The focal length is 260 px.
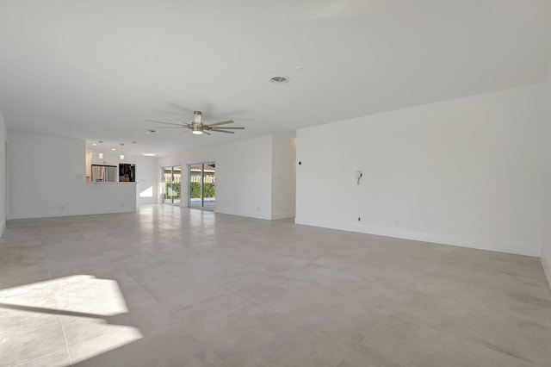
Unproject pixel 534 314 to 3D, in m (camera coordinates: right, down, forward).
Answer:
(2.27, 1.15, 2.27)

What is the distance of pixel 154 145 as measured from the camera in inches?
403

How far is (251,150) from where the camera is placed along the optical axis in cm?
891

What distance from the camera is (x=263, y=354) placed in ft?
5.55

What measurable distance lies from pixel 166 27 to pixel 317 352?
123 inches

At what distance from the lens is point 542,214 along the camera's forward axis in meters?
3.95

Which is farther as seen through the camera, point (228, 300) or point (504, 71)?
point (504, 71)

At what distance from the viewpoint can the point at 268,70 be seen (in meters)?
3.55

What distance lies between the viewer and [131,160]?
44.5 ft

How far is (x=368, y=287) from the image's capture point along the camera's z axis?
9.27 ft

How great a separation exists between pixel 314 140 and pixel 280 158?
5.65 ft

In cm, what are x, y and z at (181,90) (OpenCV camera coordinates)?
(-157, -154, 431)

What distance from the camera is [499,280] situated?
3.06 m

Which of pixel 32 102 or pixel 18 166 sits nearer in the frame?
pixel 32 102

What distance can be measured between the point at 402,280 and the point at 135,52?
4.13 meters

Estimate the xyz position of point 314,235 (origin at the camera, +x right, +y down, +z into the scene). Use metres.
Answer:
(0.86, 1.15, 5.69)

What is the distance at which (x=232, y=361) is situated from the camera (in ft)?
5.34

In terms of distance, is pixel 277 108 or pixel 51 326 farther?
pixel 277 108

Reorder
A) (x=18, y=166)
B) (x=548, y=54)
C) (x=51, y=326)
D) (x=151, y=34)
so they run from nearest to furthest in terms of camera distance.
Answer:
1. (x=51, y=326)
2. (x=151, y=34)
3. (x=548, y=54)
4. (x=18, y=166)

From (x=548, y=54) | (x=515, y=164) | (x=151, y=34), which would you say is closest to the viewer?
(x=151, y=34)

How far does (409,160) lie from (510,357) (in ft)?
13.7

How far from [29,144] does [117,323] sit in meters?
9.35

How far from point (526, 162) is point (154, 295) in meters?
5.64
